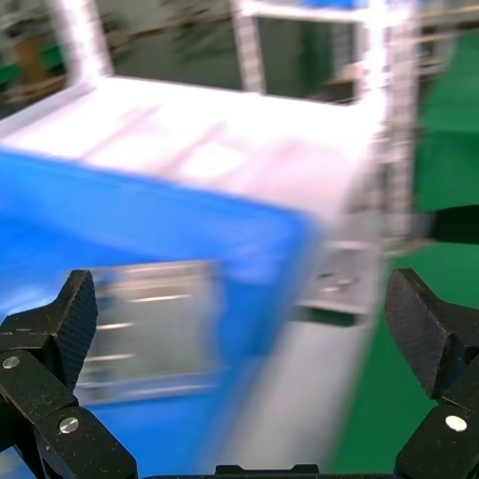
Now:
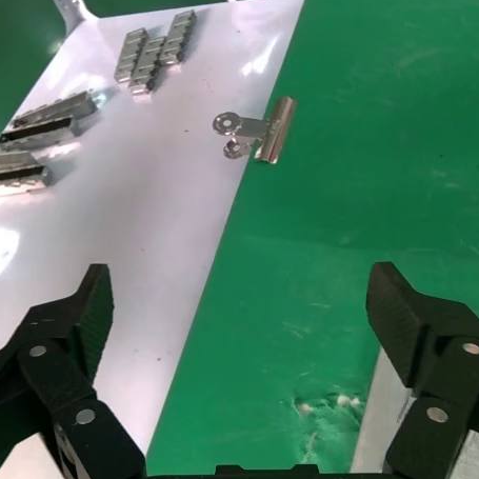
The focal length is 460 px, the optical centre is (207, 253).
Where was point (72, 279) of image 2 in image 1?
out of view
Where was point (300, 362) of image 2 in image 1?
out of view
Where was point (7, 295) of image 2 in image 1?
out of view
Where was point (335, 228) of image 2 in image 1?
out of view
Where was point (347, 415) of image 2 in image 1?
out of view
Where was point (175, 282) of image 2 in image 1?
out of view
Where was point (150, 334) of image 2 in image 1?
out of view
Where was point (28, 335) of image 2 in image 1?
on the gripper
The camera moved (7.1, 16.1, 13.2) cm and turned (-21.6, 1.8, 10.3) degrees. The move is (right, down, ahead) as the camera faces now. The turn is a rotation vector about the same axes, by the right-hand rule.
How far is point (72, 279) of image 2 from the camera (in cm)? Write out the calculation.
Same point in image 1: out of view, so can't triangulate
Depth by eye ≈ 49.4 cm
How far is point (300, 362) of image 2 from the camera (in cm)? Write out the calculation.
Same point in image 1: out of view, so can't triangulate
Depth by eye ≈ 27.1 cm
